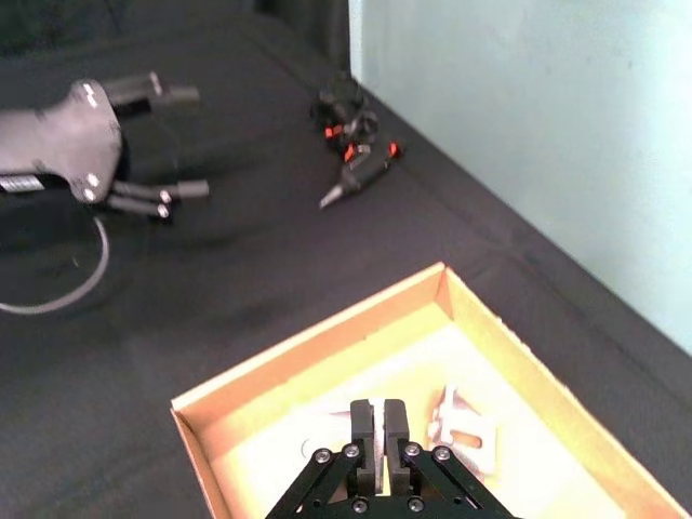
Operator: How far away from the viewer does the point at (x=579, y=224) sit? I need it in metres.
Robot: Looks like 0.657 m.
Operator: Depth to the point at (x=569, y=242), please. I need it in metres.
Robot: 0.687 m, roughly.
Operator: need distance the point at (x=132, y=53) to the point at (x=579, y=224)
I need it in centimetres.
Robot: Best guess: 69.4 cm.
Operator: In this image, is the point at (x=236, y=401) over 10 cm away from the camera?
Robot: Yep
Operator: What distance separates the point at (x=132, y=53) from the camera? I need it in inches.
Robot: Maybe 22.5 in.
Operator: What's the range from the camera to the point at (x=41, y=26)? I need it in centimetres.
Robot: The depth is 61.5 cm.
